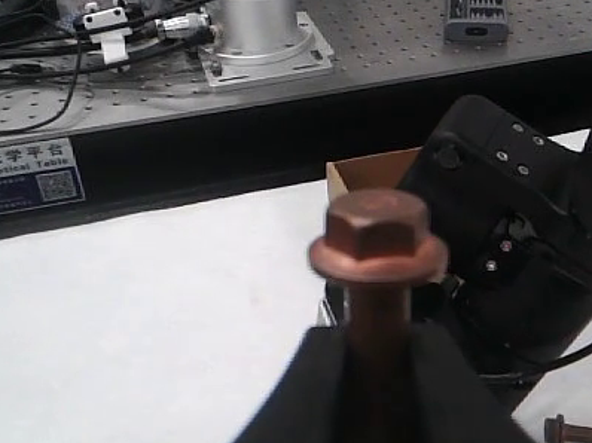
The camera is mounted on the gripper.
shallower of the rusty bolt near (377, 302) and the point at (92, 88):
The rusty bolt near (377, 302).
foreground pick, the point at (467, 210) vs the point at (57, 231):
The point at (467, 210).
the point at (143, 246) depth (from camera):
24 inches.
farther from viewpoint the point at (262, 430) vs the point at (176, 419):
The point at (176, 419).
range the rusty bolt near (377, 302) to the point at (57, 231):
23 inches.
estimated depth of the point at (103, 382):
20 inches.
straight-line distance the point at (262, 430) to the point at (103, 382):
17 inches.
